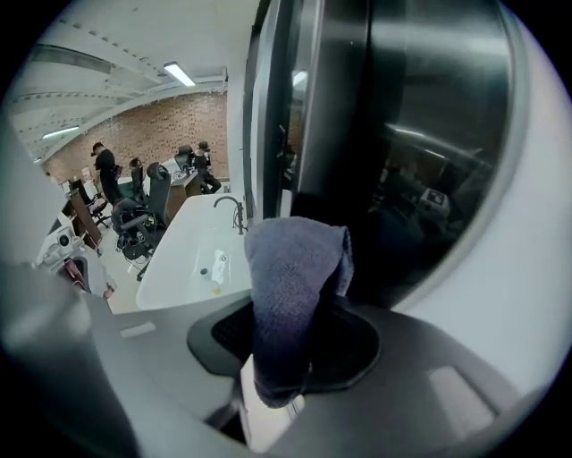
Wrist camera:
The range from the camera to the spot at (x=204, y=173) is 7.2 feet.
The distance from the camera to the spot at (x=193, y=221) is 4.8 feet.
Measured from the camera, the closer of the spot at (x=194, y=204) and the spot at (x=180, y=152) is the spot at (x=194, y=204).
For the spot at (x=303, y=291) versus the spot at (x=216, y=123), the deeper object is the spot at (x=216, y=123).
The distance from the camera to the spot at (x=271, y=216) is 0.5 feet.
